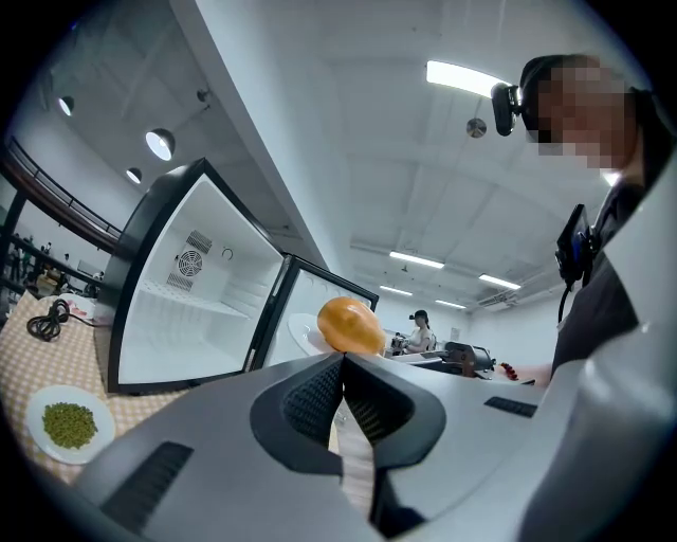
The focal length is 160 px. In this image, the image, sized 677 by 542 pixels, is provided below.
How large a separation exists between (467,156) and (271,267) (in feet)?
9.95

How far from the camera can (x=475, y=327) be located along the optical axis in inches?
206.82

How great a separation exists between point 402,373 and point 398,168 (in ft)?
10.19

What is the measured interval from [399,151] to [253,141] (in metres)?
2.15

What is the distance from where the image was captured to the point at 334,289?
0.64m

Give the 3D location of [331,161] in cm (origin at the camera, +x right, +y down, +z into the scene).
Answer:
(-14.9, -176.6, 220.5)

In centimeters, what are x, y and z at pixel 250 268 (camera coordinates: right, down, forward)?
(-35.0, -2.2, 56.8)

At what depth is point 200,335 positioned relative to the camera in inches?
18.46

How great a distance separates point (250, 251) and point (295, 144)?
1.56 meters

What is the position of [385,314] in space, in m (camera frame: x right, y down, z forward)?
(1.702, 1.571, 5.922)

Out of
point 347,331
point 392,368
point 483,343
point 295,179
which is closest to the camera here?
point 392,368

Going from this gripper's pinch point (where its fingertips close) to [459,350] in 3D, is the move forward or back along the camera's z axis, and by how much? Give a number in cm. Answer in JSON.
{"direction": "forward", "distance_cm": 7.1}

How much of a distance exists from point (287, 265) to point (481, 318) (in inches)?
301.14

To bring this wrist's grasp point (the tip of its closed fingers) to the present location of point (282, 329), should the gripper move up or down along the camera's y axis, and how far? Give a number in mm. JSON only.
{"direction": "down", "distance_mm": 138}

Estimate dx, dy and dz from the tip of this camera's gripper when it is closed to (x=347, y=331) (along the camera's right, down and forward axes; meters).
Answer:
(-0.001, 0.011, 0.062)

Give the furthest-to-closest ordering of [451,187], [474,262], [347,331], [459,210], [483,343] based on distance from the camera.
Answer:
[483,343] > [474,262] > [459,210] > [451,187] > [347,331]

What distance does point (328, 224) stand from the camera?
282.1 cm

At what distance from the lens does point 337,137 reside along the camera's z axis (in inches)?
80.25

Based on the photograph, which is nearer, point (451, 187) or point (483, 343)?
point (451, 187)

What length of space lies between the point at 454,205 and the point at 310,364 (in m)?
3.64

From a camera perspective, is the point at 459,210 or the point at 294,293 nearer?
the point at 294,293

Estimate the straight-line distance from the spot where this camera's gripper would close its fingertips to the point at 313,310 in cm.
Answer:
49.4

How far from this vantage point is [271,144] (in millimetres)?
1105

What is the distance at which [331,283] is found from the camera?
63.2 cm

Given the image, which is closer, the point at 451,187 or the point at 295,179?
the point at 295,179

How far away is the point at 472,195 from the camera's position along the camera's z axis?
2253 mm

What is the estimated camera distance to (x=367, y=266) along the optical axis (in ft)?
17.82
